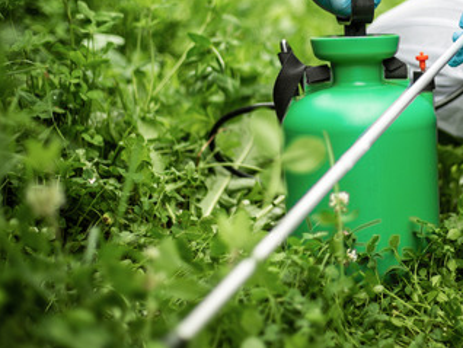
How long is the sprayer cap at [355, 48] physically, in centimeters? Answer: Roughly 10.5 centimeters.
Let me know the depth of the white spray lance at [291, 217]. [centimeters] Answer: 87.6 centimeters from the camera.
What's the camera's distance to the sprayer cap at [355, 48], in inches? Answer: Maybe 44.7 inches.
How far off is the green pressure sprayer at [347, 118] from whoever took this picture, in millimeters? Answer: Estimated at 1099 millimeters.
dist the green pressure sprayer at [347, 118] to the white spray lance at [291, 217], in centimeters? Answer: Somewhere around 24.5 centimeters.
